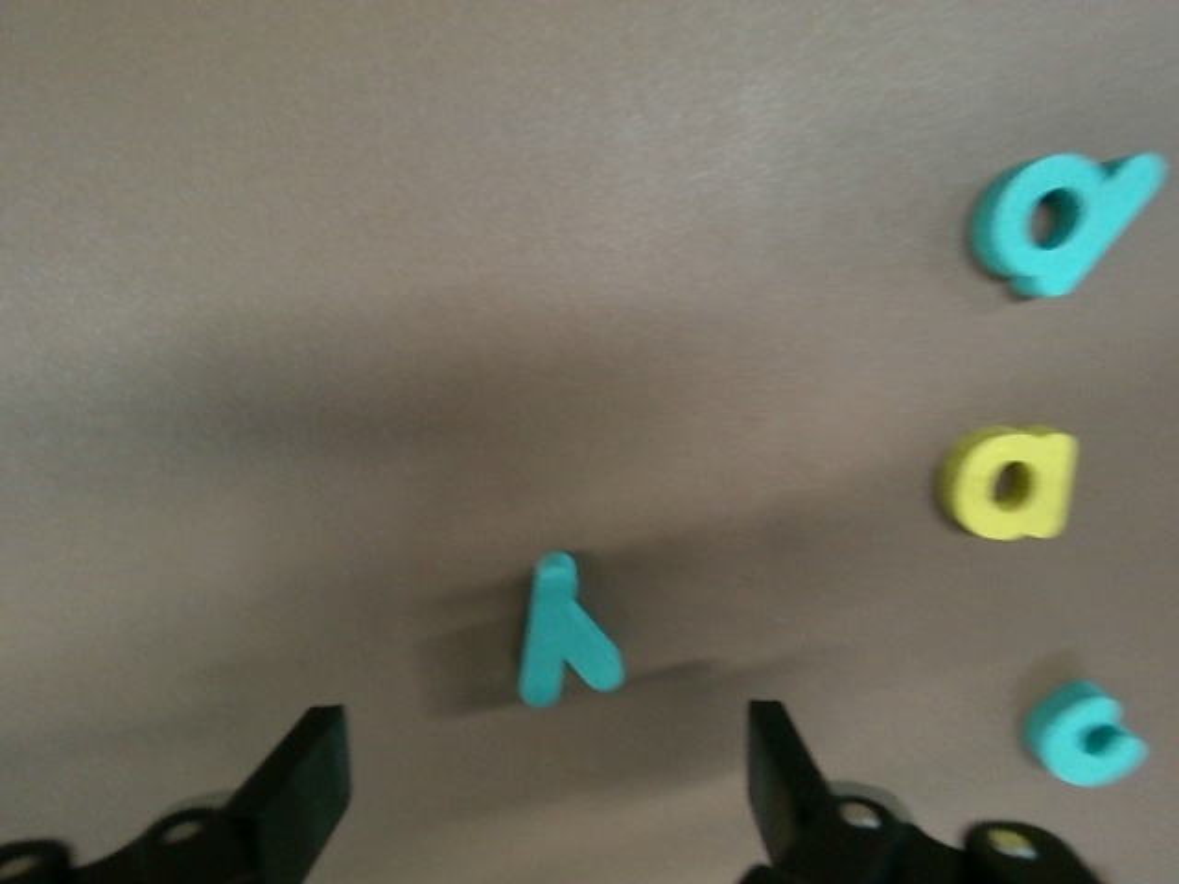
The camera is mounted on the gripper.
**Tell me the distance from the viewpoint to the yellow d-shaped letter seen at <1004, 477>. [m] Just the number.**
0.160

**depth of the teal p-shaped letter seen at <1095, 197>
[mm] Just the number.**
140

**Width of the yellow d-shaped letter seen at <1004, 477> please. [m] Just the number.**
0.028

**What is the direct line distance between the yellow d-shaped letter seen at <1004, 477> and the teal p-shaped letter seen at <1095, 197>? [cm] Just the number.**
6.0

